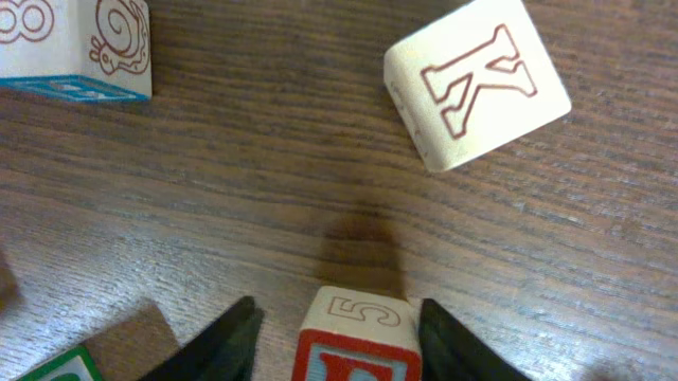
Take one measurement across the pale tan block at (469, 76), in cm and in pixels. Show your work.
Physical span ≈ 3.0 cm
Endpoints: (441, 19), (503, 143)
Span in the image = √((503 − 441)² + (143 − 19)²) = 139 px
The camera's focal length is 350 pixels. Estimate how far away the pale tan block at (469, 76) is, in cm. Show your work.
Distance from the camera = focal length × physical span / span in the image = 350 × 3.0 / 139 = 7.6 cm
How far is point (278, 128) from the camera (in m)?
0.111
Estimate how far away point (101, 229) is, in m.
0.121
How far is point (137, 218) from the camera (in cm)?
11.9
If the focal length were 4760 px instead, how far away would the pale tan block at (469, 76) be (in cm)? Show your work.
Distance from the camera = focal length × physical span / span in the image = 4760 × 3.0 / 139 = 102.7 cm
